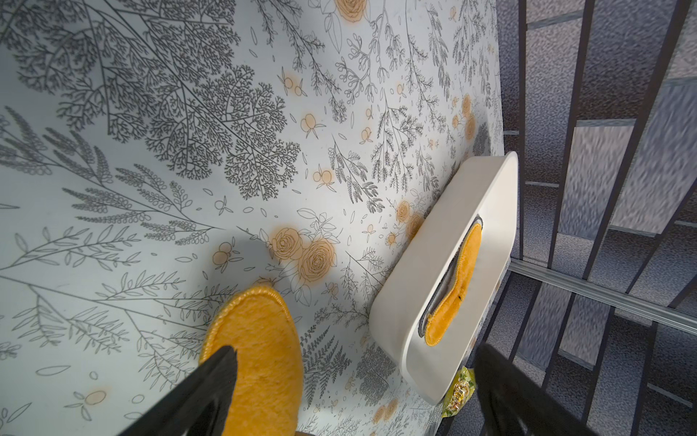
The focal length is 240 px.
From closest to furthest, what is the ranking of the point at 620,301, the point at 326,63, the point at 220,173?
the point at 220,173 → the point at 326,63 → the point at 620,301

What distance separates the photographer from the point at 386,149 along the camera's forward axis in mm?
276

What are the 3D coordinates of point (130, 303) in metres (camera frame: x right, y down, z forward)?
(-0.132, 0.049, 0.146)

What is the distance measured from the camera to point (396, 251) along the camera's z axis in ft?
1.115

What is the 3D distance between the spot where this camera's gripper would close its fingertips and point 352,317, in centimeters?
21.7

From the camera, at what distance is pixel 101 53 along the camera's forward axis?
0.383 ft

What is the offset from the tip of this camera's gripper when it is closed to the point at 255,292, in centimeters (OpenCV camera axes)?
(-6.4, -0.3, 6.7)

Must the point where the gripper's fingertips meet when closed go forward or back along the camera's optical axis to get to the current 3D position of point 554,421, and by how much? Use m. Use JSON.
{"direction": "back", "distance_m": 0.035}

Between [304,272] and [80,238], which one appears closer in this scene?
[80,238]

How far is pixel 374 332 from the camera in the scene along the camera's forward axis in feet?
1.004

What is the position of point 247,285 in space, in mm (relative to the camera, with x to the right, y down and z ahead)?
(-84, 51, 196)

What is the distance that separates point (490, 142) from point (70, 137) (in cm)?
55.9

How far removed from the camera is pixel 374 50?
0.231 meters

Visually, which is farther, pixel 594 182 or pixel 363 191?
pixel 594 182

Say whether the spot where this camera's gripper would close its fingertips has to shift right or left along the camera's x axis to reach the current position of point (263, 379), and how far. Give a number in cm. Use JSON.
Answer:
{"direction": "left", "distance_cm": 6.1}

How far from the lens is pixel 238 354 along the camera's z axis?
156 millimetres

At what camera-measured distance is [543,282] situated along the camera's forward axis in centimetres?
85.6

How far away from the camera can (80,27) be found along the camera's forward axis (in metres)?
0.111

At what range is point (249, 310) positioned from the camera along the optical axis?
0.524 feet

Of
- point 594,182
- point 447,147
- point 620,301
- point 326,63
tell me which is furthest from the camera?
point 620,301

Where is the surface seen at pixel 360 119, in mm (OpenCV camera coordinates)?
(8, -89, 239)

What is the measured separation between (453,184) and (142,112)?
364 millimetres

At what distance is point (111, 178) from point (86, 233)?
30 millimetres

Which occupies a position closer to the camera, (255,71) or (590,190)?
(255,71)

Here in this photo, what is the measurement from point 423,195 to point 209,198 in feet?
0.901

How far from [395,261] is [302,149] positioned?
0.204 m
